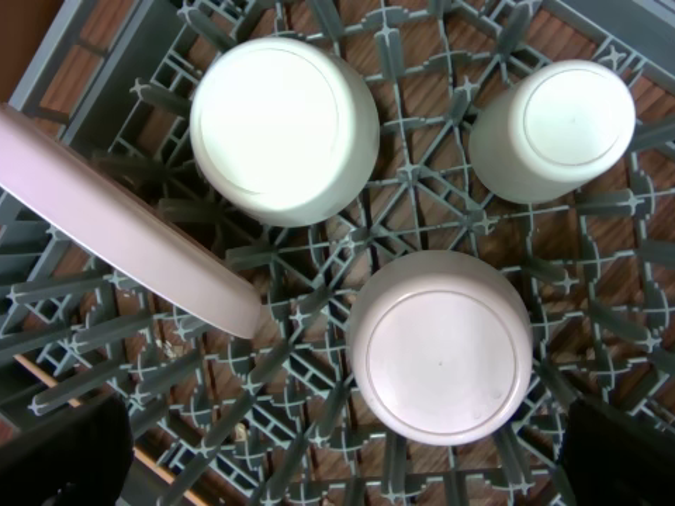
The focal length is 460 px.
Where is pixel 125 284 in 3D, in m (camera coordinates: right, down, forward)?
(-0.174, 0.026, 0.378)

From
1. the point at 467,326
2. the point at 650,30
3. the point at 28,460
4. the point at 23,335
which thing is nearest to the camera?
the point at 28,460

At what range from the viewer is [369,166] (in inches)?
11.54

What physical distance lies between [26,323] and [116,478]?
14.97 inches

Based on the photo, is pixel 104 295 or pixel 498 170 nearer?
pixel 498 170

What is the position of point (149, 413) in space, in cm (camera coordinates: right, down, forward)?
(-15.1, 13.0, 36.9)

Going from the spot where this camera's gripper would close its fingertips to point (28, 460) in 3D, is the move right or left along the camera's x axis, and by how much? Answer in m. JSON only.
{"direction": "left", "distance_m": 0.047}

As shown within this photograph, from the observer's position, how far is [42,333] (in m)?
0.38

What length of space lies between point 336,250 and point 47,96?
0.837 feet

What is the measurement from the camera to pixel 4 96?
0.39 m

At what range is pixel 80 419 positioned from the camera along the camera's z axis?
8.0 cm

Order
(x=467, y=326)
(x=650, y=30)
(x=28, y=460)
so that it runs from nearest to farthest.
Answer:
(x=28, y=460) < (x=467, y=326) < (x=650, y=30)

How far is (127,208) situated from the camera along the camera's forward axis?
0.18m

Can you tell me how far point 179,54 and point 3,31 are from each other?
0.14 metres

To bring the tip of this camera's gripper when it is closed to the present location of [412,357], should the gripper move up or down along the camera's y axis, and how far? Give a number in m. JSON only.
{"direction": "down", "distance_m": 0.022}

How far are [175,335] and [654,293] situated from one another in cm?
35.9

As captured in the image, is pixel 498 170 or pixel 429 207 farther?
pixel 429 207

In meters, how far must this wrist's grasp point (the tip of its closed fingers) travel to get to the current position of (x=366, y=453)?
0.28

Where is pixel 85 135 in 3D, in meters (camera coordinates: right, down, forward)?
(-0.189, -0.088, 0.344)

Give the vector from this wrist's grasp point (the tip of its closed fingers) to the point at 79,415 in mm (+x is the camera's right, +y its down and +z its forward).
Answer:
(-47, -6, -14)

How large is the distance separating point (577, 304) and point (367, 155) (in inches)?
7.18

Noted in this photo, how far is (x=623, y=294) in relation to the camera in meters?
0.31

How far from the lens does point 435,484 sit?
0.34 m

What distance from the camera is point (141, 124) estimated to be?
14.62 inches

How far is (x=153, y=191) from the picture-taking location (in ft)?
1.20

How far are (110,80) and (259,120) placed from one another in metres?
0.14

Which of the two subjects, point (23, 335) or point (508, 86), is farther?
point (23, 335)
